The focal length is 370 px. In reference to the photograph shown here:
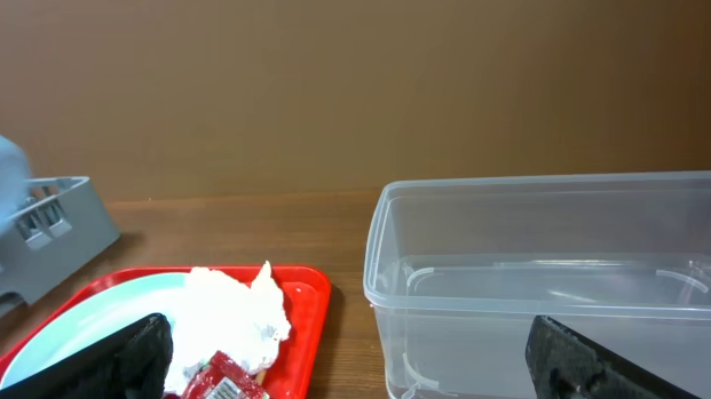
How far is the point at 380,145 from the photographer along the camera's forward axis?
0.596 m

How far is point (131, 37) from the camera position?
0.561 m

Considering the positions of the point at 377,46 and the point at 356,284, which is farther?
the point at 377,46

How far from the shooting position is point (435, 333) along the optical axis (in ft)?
0.800

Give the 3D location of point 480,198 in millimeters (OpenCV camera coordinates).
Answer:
(126, -1, 378)

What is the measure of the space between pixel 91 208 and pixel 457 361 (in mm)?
532

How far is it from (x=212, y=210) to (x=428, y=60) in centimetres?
42.1

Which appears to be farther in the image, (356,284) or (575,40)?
(575,40)

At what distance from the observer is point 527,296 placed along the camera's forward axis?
0.360m

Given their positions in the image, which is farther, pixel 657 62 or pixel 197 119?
pixel 197 119

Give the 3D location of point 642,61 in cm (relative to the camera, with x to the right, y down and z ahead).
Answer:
(38.3, -18.5, 49.5)

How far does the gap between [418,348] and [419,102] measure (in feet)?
1.285

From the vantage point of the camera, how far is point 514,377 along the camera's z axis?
25.9 centimetres

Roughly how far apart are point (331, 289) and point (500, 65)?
1.260 ft

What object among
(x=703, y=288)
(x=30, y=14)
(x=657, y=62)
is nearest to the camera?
(x=703, y=288)

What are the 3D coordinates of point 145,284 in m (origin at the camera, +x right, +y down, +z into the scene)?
(-0.237, 0.096, 0.415)

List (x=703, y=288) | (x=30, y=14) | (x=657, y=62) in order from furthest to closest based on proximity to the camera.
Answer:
(x=30, y=14) → (x=657, y=62) → (x=703, y=288)

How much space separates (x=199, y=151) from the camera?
0.639 metres

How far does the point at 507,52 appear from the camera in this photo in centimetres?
51.1

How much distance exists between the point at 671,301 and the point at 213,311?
0.406m

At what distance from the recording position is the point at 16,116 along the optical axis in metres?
0.652

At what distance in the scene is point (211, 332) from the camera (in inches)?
11.94

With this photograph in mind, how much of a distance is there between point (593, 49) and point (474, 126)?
179 millimetres
